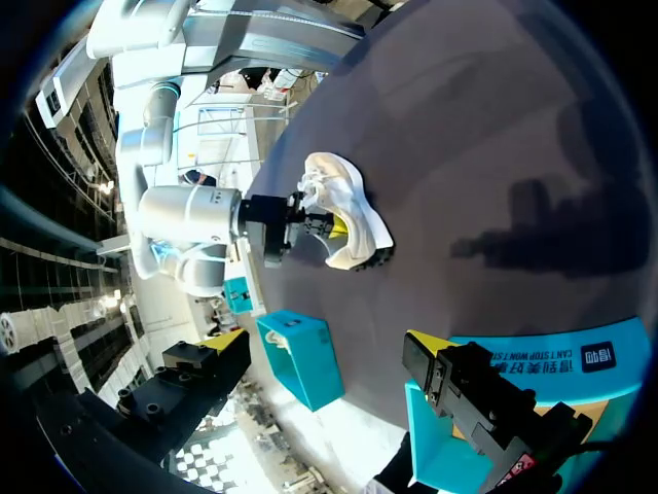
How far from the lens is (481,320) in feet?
0.867

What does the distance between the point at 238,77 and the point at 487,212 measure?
10.491 ft

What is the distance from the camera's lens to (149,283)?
529.6 centimetres

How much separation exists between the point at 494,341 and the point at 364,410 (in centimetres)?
52.2

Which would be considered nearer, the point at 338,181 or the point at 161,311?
the point at 338,181

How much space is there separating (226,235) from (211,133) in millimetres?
3408

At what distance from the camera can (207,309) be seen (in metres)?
6.347

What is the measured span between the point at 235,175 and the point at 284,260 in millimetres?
3292

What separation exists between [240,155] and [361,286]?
3.535 meters

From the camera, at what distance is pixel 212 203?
11.71 inches

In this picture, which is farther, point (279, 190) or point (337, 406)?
point (337, 406)

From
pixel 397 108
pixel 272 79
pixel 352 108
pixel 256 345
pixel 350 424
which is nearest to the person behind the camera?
pixel 397 108

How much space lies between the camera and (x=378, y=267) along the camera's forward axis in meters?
0.436

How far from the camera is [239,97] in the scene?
8.752 feet

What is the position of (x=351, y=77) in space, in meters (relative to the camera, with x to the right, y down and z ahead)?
(0.054, -0.393, 0.373)

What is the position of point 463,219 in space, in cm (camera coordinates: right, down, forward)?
(20.0, -4.7, 27.3)

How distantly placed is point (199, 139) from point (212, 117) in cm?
41.8

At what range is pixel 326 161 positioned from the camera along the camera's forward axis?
0.441 m

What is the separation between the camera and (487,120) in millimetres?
198

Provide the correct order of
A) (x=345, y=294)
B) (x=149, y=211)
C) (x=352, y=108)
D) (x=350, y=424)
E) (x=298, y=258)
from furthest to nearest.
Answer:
(x=350, y=424)
(x=298, y=258)
(x=345, y=294)
(x=352, y=108)
(x=149, y=211)

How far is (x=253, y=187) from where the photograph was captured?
3.305ft

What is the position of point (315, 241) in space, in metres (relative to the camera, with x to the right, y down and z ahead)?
(-0.034, -0.030, 0.617)

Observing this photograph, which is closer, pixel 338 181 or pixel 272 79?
pixel 338 181
